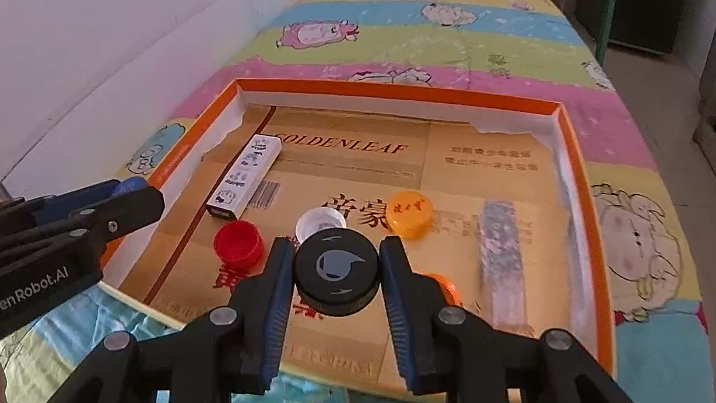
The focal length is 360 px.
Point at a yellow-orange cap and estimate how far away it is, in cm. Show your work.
Location: (409, 211)
Edge pixels: (385, 214), (432, 214)
Span in the image = 432 - 385 = 47 px
Physical span ~ 2.9 cm
Distance = focal length * physical span / span in the image = 360 * 2.9 / 47 = 22.2 cm
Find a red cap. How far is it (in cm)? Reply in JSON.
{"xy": [237, 243], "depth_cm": 21.9}
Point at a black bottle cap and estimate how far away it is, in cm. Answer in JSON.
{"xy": [334, 264], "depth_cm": 11.5}
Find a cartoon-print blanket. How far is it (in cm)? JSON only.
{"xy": [490, 41], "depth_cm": 43.0}
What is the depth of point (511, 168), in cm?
24.9
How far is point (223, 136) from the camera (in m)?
0.322
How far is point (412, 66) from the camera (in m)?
0.386
